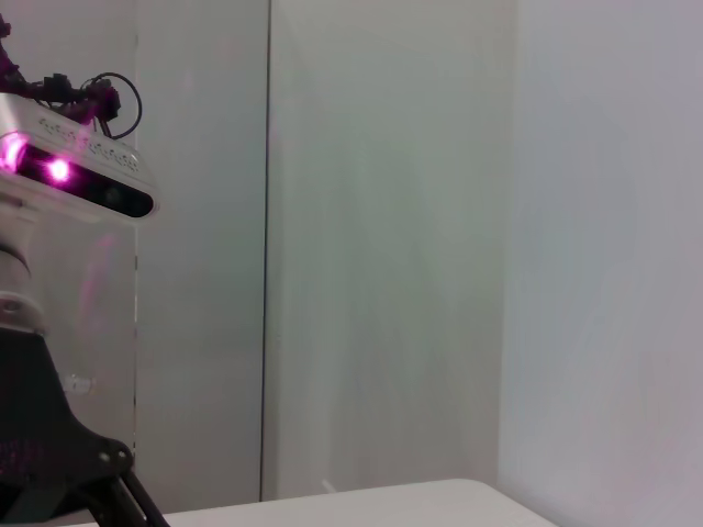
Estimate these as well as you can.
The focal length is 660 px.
Input: Guess how far the surface at (x=307, y=473) is from the lens. (in m) Round it.
Output: 1.7m
Input: For this image, determine the depth of the surface at (x=201, y=116). (in m) Round it.
Output: 1.9m
Input: Looking at this photo, is the surface at (x=181, y=400) or the surface at (x=508, y=85) farther from where the picture was taken?
Output: The surface at (x=181, y=400)
Input: How far back from the lens is the surface at (x=272, y=201)? (in m) Round it.
Output: 1.9m
Input: Depth to the surface at (x=670, y=198), please. (in m) Round it.
Output: 0.5m
Input: What's the range from the camera to the surface at (x=266, y=85)? (in m) Round it.
Output: 1.9m
Input: Compute the norm of the vector from the surface at (x=201, y=116) to the surface at (x=181, y=400). (in m) Round it.
Output: 0.8m
Input: Next, the distance between the surface at (x=670, y=198) and the surface at (x=307, y=473). (in m) Round it.
Output: 1.3m
